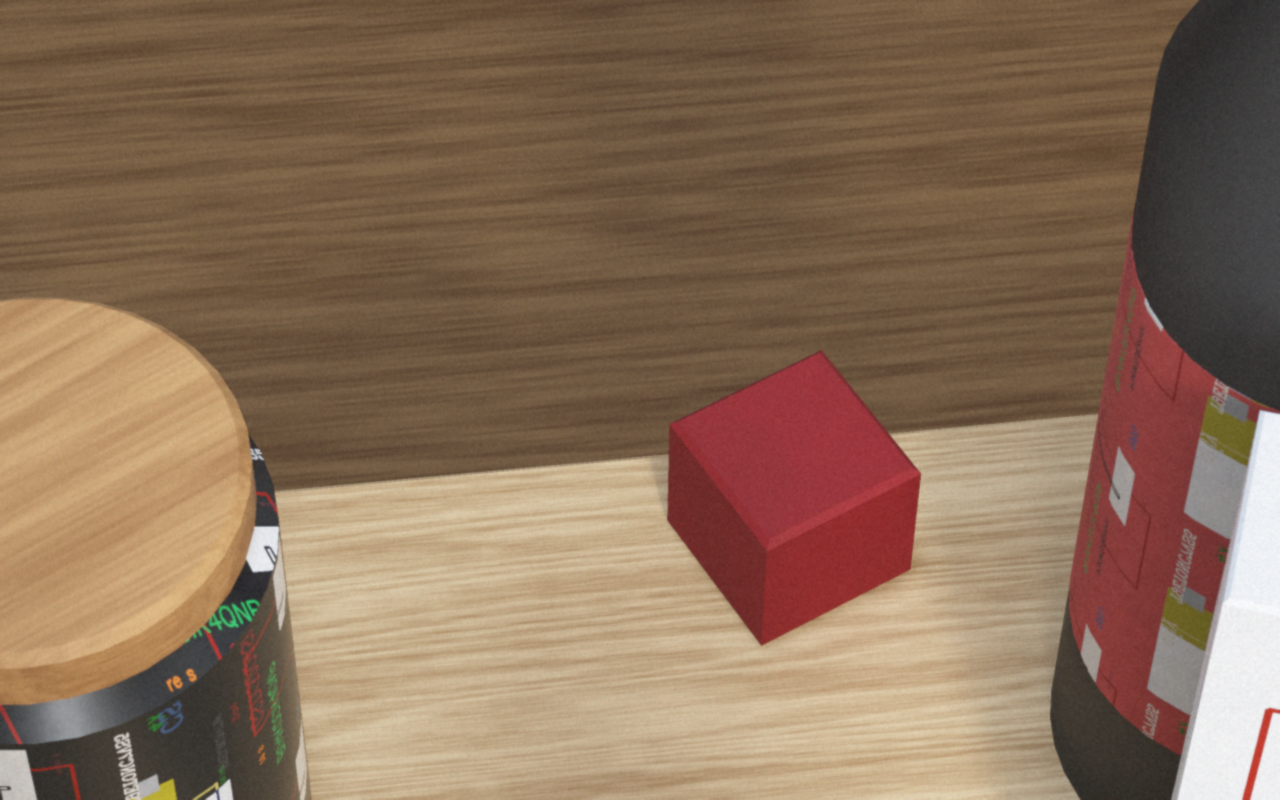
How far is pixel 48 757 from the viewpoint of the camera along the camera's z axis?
2.123ft

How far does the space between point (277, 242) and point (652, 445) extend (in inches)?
7.94

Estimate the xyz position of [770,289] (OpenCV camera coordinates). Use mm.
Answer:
(58, -49, 1695)

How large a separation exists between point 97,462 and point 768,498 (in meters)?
0.16

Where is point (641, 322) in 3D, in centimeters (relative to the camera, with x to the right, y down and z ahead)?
(0.1, -3.4, 168.4)

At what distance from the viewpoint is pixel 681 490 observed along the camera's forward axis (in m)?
0.79

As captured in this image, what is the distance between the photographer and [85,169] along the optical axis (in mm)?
1734

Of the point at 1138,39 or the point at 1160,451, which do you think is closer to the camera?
the point at 1160,451

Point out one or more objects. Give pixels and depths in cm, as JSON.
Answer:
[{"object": "block", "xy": [792, 496], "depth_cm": 76.1}]

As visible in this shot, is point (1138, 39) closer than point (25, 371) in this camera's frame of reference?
No

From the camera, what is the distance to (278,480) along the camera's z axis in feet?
5.35

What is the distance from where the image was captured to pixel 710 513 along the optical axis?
30.51 inches

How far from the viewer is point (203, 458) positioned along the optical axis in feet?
2.15

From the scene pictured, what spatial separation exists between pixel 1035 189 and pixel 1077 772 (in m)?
0.99

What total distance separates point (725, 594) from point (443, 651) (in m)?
0.06

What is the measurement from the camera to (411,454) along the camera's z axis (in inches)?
64.53

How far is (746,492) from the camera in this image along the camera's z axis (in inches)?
30.00

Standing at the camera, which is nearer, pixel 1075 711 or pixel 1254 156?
pixel 1254 156
